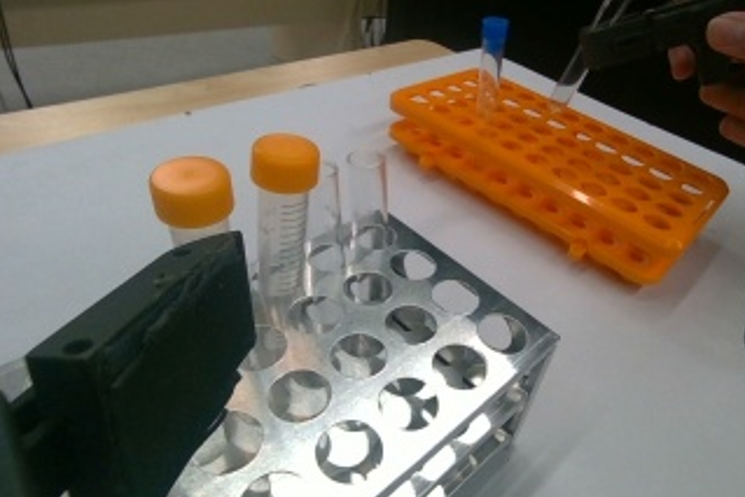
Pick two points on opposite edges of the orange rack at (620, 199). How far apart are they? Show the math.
Real span: about 24.0 cm
Opposite edges: (390, 99), (693, 239)
Apparent span = sqrt((693 - 390)^2 + (239 - 99)^2) = 334 px
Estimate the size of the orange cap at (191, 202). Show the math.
Real span: about 2.0 cm
Opposite edges: (191, 157), (191, 227)
Apparent span = 227 - 157 = 70 px
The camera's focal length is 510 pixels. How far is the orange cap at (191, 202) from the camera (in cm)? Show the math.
Distance = focal length * real span / apparent span = 510 * 2.0 / 70 = 14.6 cm
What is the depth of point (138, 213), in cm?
31.6
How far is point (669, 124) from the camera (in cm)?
113.0
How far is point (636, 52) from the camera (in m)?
0.314
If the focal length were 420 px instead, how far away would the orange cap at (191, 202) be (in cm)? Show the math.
Distance = focal length * real span / apparent span = 420 * 2.0 / 70 = 12.0 cm
